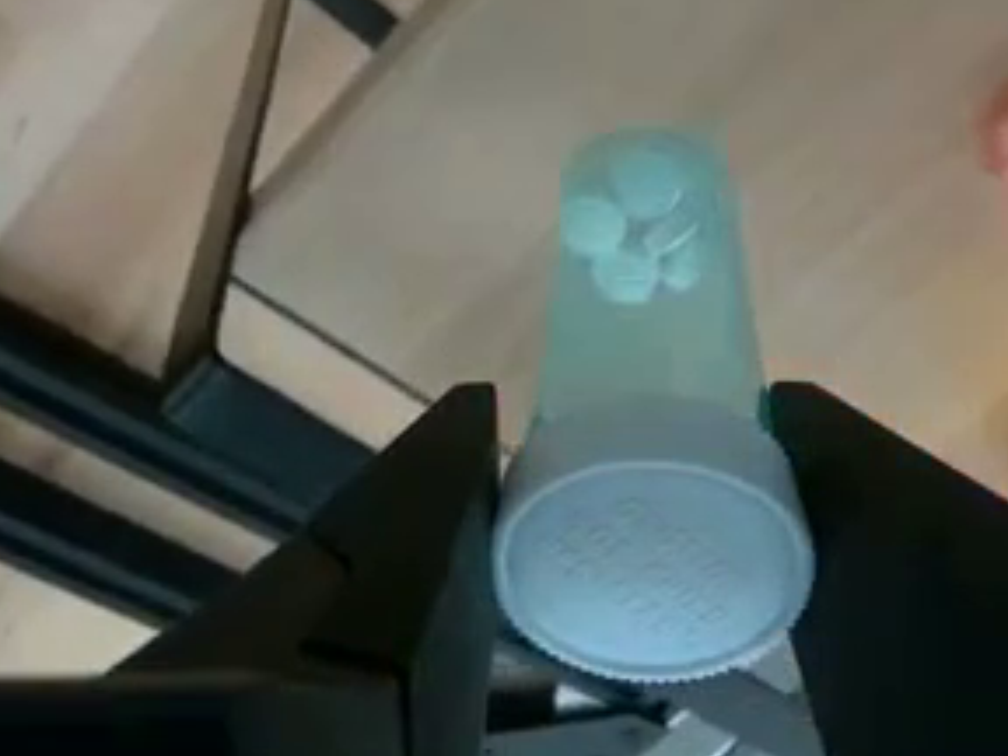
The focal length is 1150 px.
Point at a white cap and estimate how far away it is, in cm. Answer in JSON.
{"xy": [649, 551], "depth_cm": 8.9}
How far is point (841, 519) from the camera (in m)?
0.08
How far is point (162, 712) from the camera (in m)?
0.04
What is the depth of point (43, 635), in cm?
38.6
